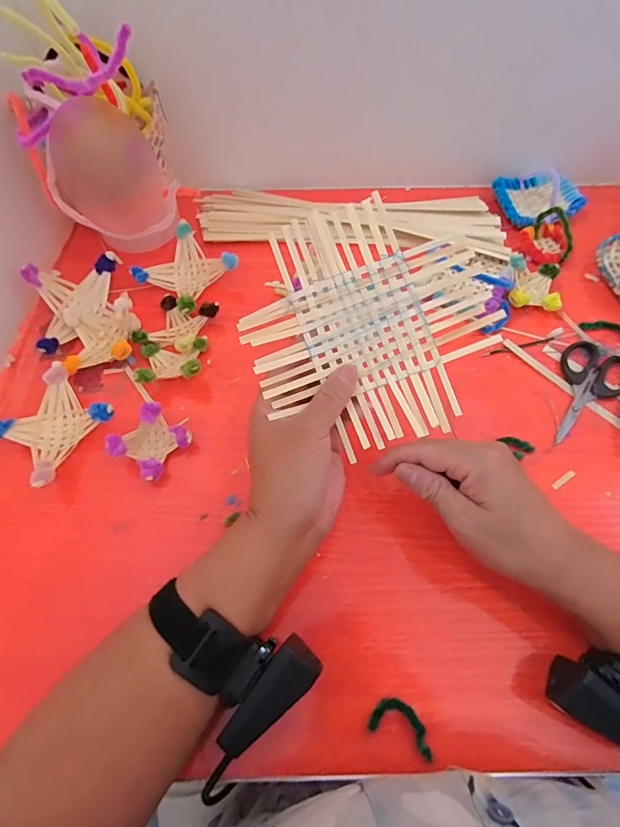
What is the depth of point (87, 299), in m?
0.41
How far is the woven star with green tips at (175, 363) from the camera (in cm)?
41.0
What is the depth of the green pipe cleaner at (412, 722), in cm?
28.5
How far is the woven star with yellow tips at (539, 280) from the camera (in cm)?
45.0
